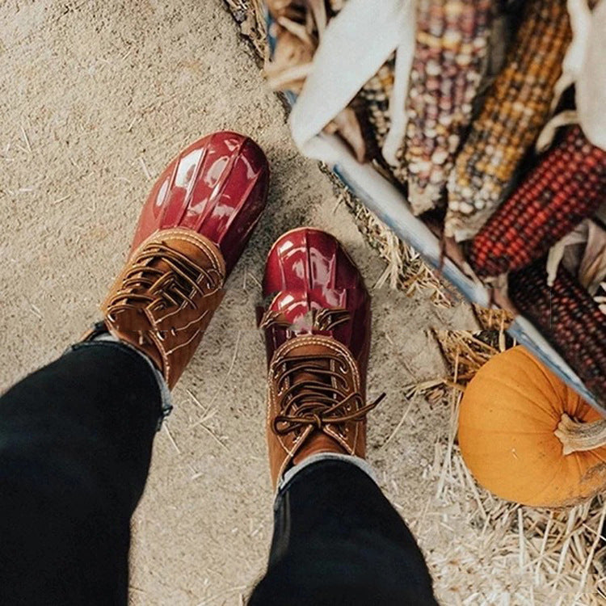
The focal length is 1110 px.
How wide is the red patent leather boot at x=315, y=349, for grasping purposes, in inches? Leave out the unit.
4.2
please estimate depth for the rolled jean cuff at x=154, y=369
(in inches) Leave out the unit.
43.1
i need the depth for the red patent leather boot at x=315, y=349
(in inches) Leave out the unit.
45.9
